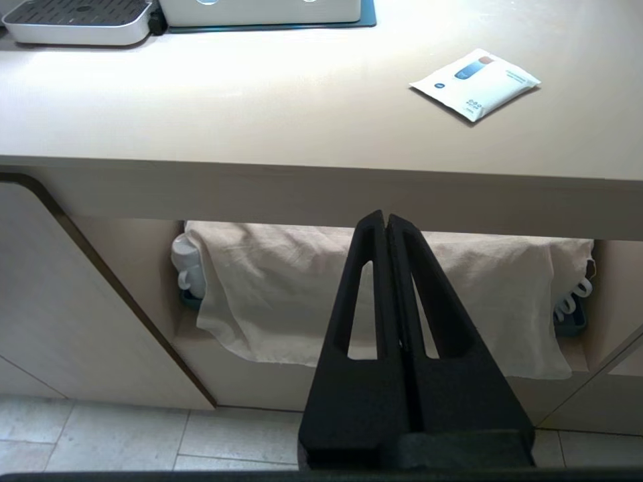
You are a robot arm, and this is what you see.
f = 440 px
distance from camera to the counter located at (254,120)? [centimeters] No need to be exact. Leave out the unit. 49
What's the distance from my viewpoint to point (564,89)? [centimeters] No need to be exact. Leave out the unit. 50
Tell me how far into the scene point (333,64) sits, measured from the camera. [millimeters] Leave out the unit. 557
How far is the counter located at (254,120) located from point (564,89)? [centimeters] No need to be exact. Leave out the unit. 36
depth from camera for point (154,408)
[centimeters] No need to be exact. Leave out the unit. 120
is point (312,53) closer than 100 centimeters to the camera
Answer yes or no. yes
